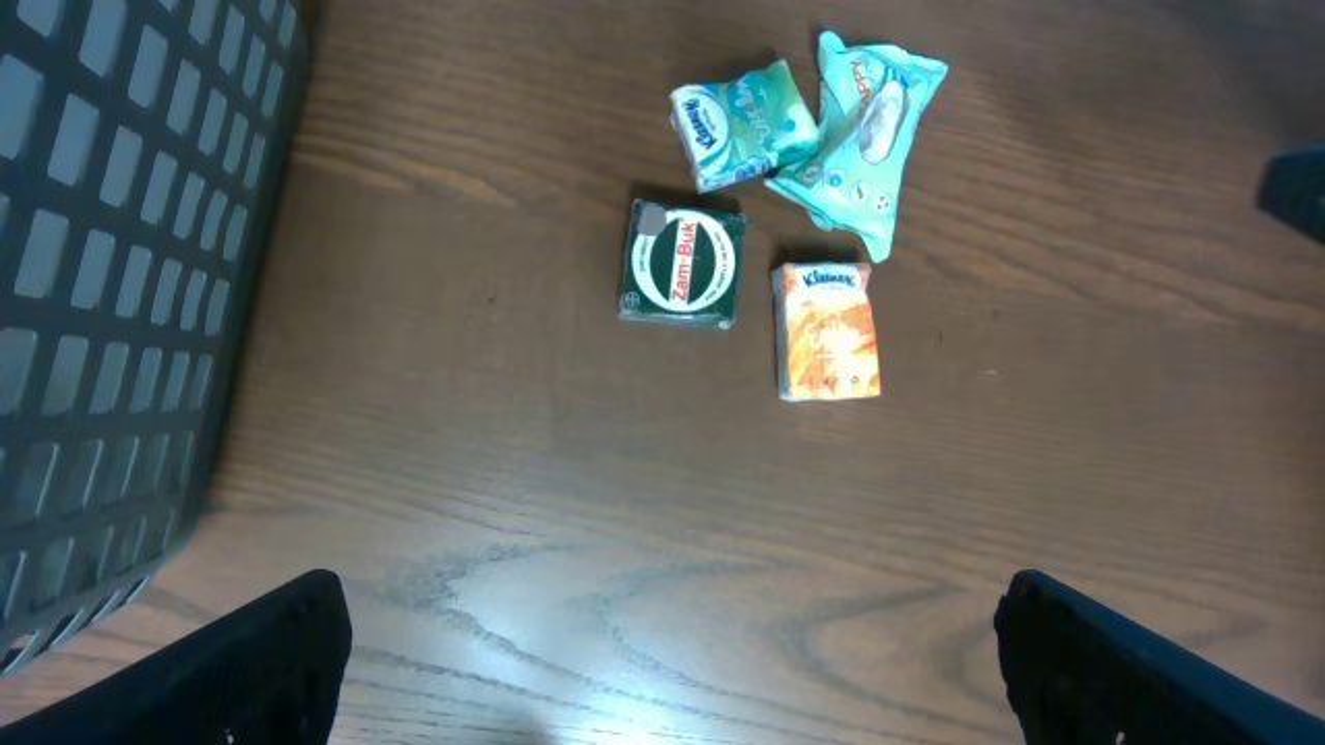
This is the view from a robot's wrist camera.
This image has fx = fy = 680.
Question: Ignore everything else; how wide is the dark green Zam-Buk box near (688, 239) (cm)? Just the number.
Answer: 6.0

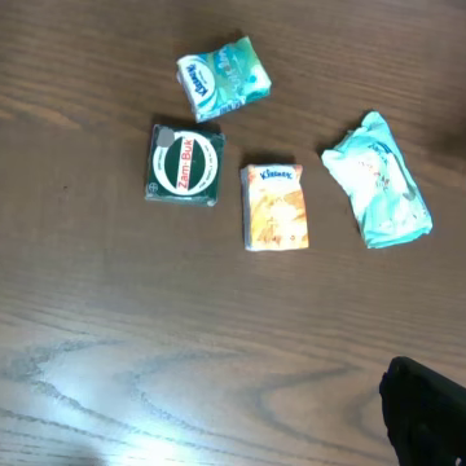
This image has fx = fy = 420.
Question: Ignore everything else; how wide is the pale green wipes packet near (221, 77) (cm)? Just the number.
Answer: 6.9

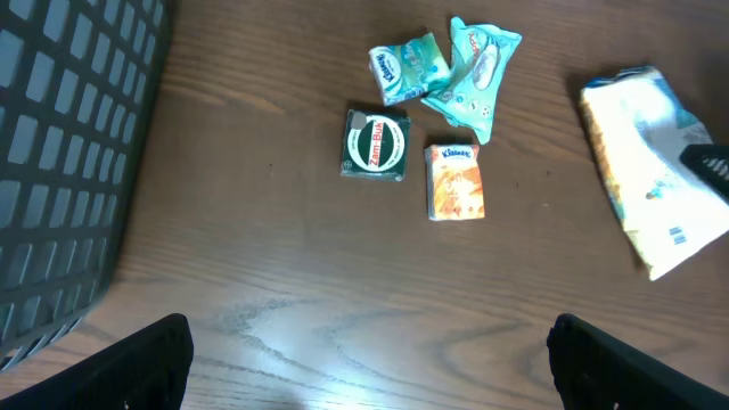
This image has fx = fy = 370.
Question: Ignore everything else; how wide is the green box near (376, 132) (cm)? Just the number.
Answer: 6.1

